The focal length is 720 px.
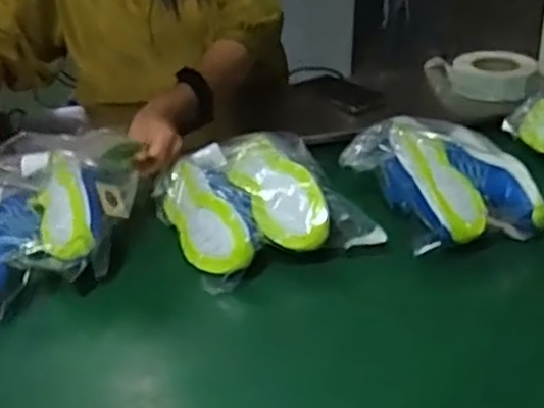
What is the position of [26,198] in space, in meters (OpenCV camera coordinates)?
(-0.294, -0.007, 0.872)

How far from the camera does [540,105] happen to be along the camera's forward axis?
3.390ft

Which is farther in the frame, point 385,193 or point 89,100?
point 89,100

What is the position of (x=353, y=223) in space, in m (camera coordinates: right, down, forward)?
(0.100, 0.024, 0.886)

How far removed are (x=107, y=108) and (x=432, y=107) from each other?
0.57 meters

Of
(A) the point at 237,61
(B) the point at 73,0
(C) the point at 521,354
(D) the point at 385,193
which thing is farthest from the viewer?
(B) the point at 73,0

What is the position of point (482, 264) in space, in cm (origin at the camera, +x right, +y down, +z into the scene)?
(25.1, 7.2, 85.7)

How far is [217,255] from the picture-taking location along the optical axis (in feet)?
2.64

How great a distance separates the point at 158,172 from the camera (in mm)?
904

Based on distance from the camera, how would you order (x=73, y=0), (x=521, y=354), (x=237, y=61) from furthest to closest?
(x=73, y=0), (x=237, y=61), (x=521, y=354)

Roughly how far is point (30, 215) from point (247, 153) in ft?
0.89

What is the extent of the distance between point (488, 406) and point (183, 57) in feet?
2.35

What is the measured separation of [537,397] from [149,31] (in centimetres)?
80.1

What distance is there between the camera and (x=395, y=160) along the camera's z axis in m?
0.89

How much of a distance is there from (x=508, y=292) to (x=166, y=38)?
678mm

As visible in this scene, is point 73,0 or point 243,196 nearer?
point 243,196

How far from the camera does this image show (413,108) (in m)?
1.24

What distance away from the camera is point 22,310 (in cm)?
78.2

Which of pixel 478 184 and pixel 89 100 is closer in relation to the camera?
pixel 478 184

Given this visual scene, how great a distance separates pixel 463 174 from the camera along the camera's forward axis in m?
0.90

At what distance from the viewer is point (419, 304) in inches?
33.54

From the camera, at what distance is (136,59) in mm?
1215

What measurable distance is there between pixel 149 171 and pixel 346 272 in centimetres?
27.3
